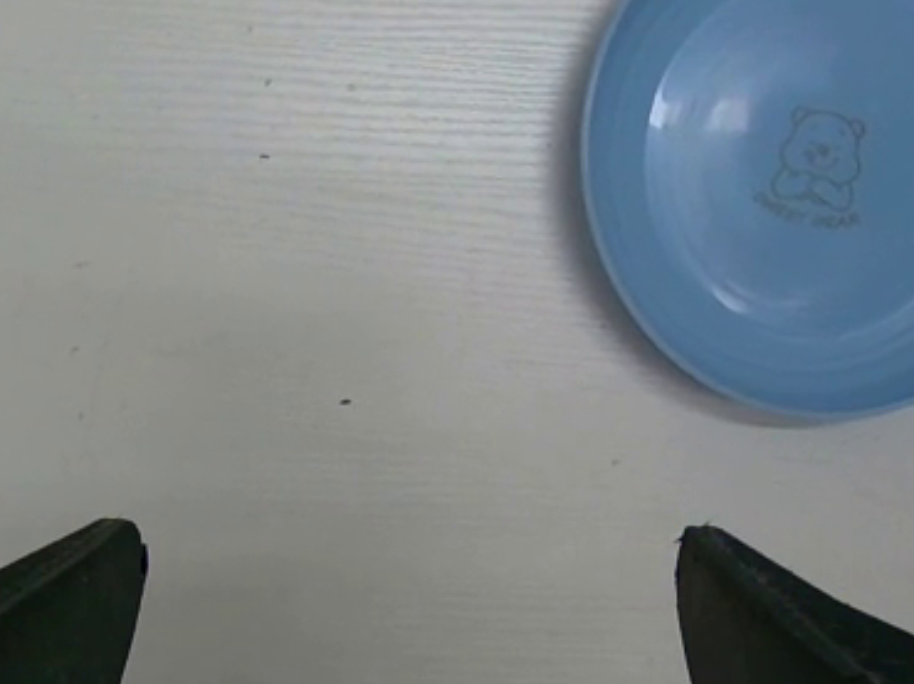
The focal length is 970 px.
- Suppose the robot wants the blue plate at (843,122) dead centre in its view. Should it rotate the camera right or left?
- right
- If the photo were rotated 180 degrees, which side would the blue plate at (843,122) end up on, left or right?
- left
